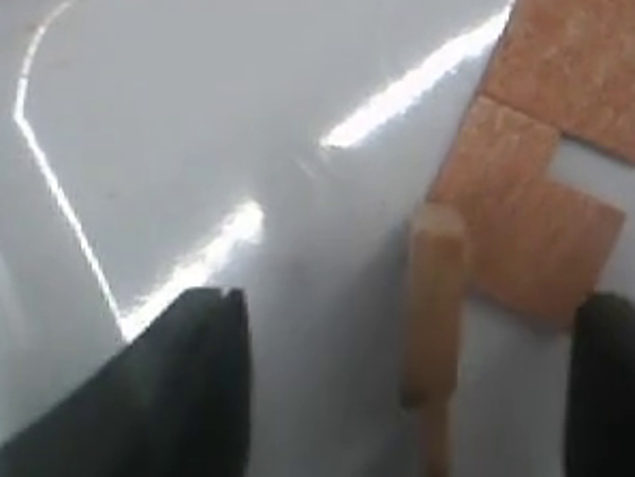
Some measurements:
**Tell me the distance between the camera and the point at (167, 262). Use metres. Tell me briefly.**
Close to 0.147 meters.

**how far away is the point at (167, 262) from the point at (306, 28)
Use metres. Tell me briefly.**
I get 0.037 meters.

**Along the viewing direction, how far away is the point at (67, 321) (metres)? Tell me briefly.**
Roughly 0.147 meters from the viewpoint.

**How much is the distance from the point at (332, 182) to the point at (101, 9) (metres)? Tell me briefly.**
Straight line: 0.040 meters.

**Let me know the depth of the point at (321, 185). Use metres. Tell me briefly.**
Maybe 0.145 meters.

